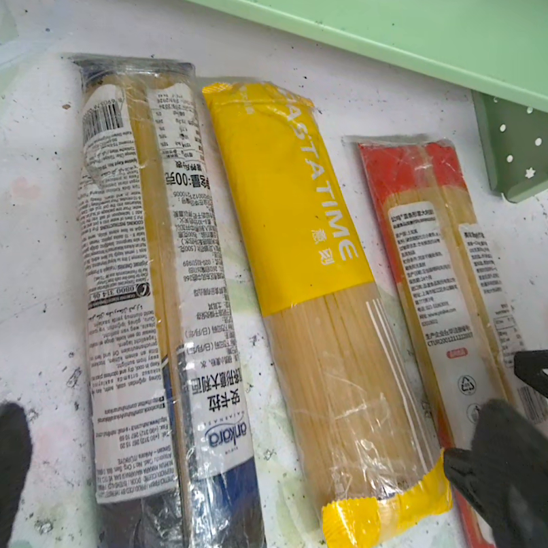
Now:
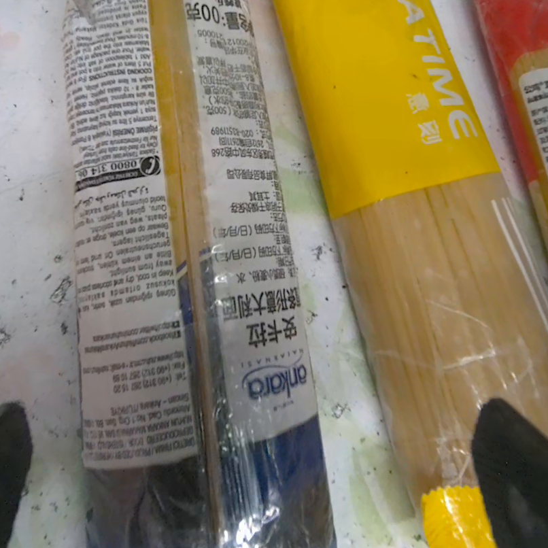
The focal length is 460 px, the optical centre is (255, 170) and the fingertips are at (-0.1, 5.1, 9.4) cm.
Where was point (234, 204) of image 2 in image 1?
[199, 313]
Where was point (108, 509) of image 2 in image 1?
[117, 529]
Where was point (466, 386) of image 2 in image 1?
[348, 430]
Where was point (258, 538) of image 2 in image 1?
[215, 540]
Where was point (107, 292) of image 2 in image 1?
[114, 378]
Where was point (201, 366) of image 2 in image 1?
[178, 426]
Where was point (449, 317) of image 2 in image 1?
[338, 383]
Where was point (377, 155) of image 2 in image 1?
[292, 273]
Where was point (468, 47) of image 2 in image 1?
[357, 183]
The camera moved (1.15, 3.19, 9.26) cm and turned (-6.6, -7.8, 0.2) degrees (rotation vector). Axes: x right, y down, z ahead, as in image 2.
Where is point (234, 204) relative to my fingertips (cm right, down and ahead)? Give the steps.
In image 1: (199, 313)
Lens distortion: small, but non-square pixels can throw off triangulation
Depth by eye ≈ 16.4 cm
Right of the camera = (x - centre x) * depth / focal length = (234 - 255) * 16.4 / 460 = -0.7 cm
Down from the camera = (y - centre y) * depth / focal length = (204 - 170) * 16.4 / 460 = 1.2 cm
From the fingertips = (right, down, depth) - fingertips = (-0.7, 1.2, 16.4) - (-0.1, 5.1, 9.4) = (-0.6, -3.9, 7.0) cm
Is that point where the fingertips would close? no
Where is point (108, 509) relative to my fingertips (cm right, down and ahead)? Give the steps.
In image 1: (117, 529)
Lens distortion: small
Corrected for the turn = (117, 529) rotated by (6.6, 7.8, -0.2) degrees = (192, 442)
Parallax in x = 192 - 108 = 84 px
Pixels from centre = 192 - 255 = -63 px
Depth = (focal length * move right - pixels from centre * move ahead) / parallax = (460 * 1.15 - (-63) * 9.26) / 84 = (529 - (-583.38)) / 84 = 1112.38 / 84 = 13.2 cm
Right of the camera ≈ -4.2 cm
Down from the camera ≈ 9.1 cm
From the fingertips = (right, down, depth) - fingertips = (-4.2, 9.1, 13.2) - (-0.1, 5.1, 9.4) = (-4.1, 4.0, 3.8) cm
Is that point where the fingertips would close? no
